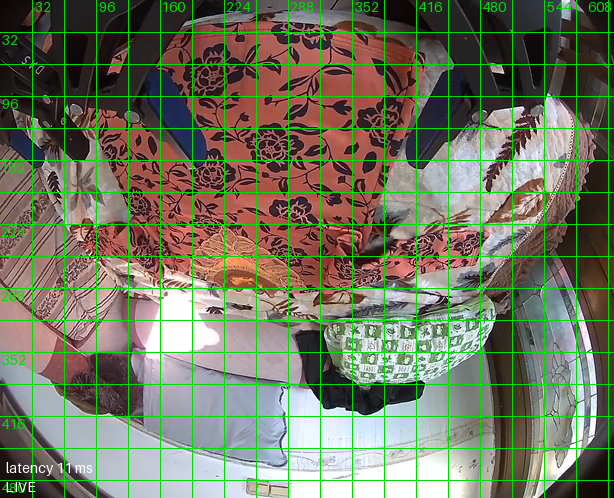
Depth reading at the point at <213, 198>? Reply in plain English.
Around 14.2 inches.

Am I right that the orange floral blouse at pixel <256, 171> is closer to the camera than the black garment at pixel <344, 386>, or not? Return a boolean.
True

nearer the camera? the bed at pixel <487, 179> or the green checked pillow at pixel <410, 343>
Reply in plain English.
The bed, it seems.

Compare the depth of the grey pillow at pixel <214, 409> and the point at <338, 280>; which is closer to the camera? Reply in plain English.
Should be the point at <338, 280>.

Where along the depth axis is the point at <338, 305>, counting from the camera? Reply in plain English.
24.5 inches.

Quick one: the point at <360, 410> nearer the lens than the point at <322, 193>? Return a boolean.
False

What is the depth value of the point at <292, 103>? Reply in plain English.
9.8 inches.

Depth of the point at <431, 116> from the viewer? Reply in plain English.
The depth is 3.1 inches.

